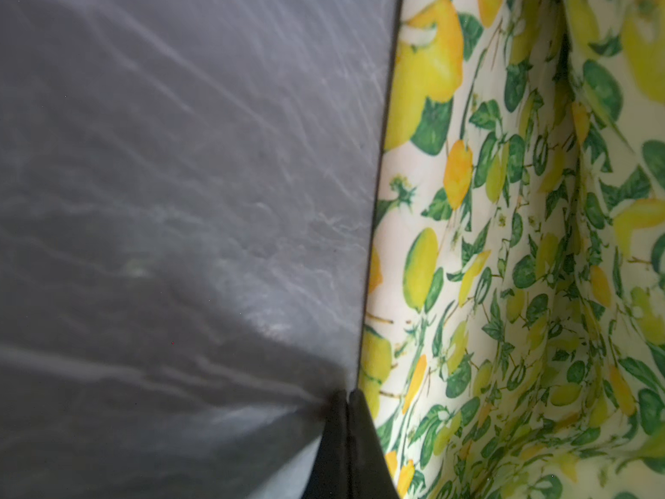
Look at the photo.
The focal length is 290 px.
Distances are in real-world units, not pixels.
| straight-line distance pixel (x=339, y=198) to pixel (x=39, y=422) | 69 millimeters |
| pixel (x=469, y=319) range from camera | 145 millimeters |
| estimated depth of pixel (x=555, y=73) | 125 millimeters |
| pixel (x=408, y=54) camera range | 74 millimeters |
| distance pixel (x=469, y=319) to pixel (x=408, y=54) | 119 millimeters |
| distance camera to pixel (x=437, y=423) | 145 millimeters |
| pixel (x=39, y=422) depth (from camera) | 51 millimeters |
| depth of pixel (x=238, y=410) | 74 millimeters |
